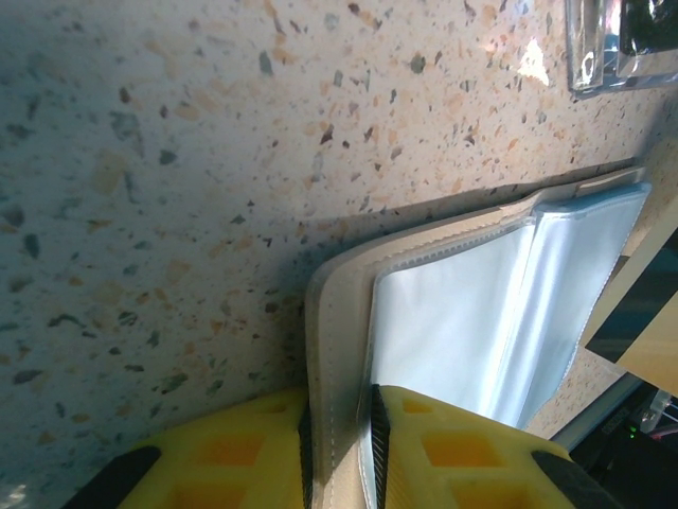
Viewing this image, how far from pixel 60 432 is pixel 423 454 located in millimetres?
54

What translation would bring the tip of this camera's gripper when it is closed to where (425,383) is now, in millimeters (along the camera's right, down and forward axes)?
(21, -1, 12)

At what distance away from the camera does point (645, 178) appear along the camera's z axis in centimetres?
17.3

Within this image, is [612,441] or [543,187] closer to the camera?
[543,187]

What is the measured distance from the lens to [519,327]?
133 mm

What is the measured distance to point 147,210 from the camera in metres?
0.056

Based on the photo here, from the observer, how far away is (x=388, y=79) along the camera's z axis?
0.072 meters

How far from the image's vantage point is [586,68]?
0.344 ft

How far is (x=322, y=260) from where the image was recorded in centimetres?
7.9

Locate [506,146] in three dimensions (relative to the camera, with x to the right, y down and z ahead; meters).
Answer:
(0.042, -0.027, 0.102)

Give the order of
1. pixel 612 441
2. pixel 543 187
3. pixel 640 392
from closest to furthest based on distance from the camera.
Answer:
1. pixel 543 187
2. pixel 612 441
3. pixel 640 392

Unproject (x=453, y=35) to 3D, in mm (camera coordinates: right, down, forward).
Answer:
(22, -41, 77)

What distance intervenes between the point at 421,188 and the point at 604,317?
5.25 inches

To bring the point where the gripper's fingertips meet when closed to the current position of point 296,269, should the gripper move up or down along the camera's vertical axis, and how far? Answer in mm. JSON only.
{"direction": "up", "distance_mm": 31}

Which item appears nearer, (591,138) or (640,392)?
(591,138)

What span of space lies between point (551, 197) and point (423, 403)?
79 mm

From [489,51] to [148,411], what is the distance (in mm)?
95

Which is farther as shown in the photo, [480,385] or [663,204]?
[663,204]

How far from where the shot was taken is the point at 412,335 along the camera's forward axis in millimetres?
93

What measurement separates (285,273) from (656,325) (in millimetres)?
160

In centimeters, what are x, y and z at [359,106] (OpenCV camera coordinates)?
(0.4, -2.5, 7.1)

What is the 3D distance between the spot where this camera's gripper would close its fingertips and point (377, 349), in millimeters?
18

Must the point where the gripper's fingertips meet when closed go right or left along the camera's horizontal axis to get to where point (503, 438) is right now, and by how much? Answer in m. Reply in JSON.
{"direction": "right", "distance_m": 0.025}

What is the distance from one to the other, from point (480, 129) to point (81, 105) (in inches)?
3.07

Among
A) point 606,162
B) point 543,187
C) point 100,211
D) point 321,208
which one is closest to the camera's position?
point 100,211

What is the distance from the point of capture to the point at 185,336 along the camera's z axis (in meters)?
0.067

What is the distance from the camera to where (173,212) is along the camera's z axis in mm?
58
